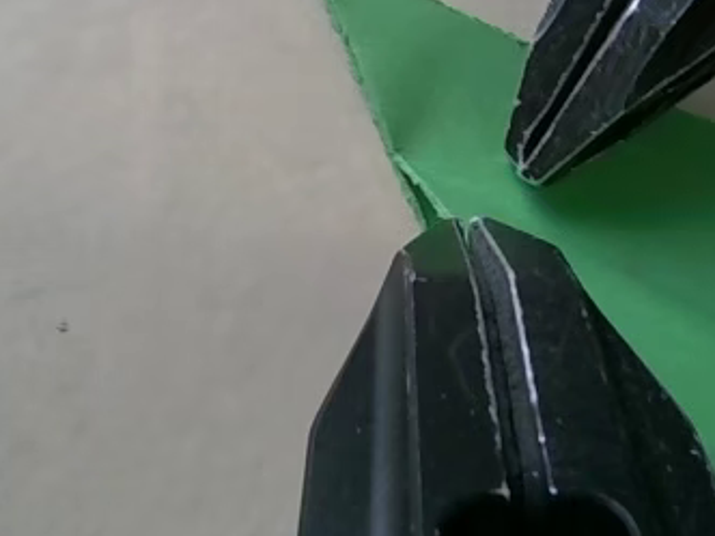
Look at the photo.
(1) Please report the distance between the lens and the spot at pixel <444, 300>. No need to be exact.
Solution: around 7 centimeters
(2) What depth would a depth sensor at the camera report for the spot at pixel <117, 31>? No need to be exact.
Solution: around 12 centimeters
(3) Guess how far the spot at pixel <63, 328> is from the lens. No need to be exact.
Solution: around 11 centimeters
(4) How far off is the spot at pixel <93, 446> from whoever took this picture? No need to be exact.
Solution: around 10 centimeters
